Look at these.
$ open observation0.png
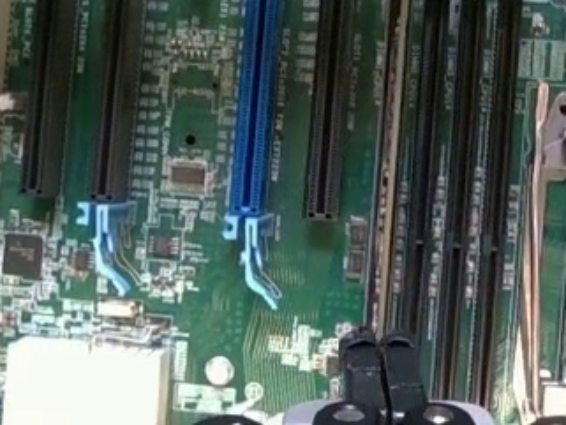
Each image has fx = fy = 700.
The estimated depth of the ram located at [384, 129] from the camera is 195 mm.
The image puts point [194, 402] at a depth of 206 mm.
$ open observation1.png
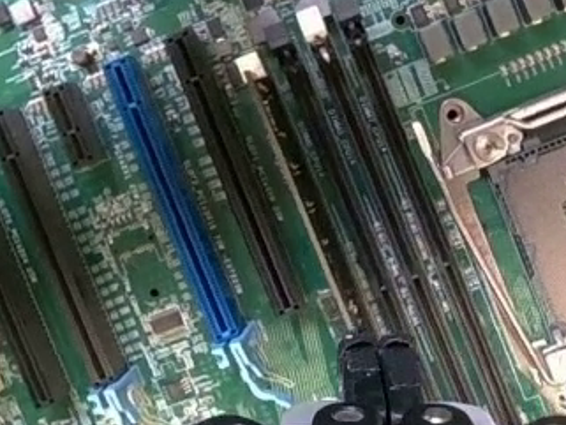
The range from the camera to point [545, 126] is 202 mm.
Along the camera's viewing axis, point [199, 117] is 204 mm out.
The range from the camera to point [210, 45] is 213 mm.
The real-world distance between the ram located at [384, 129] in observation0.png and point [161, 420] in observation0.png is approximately 105 mm.
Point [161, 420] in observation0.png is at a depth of 205 mm.
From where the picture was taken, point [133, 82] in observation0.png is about 203 mm away.
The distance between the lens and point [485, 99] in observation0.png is 192 mm.
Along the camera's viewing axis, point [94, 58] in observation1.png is 217 mm out.
